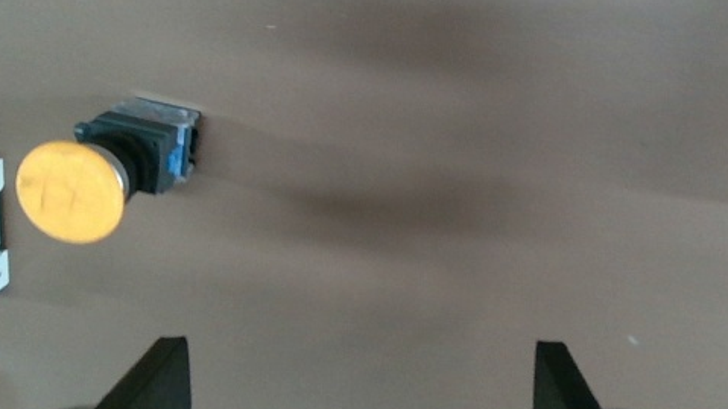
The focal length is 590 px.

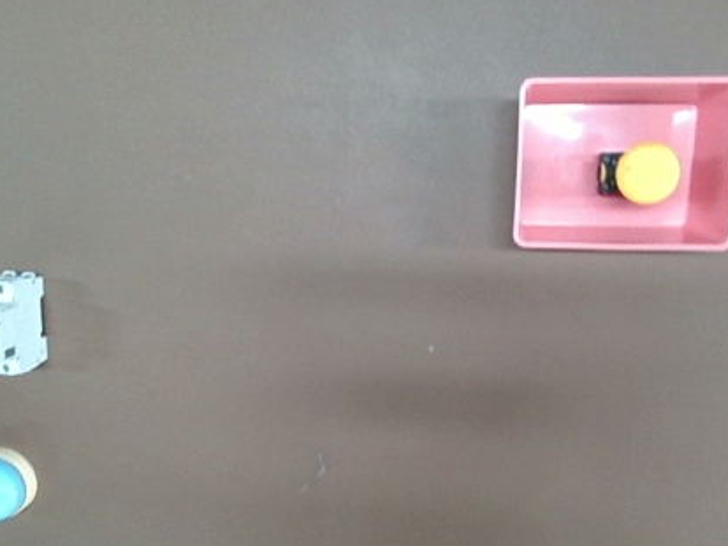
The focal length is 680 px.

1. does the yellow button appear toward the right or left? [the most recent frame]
right
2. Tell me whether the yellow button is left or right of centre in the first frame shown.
left
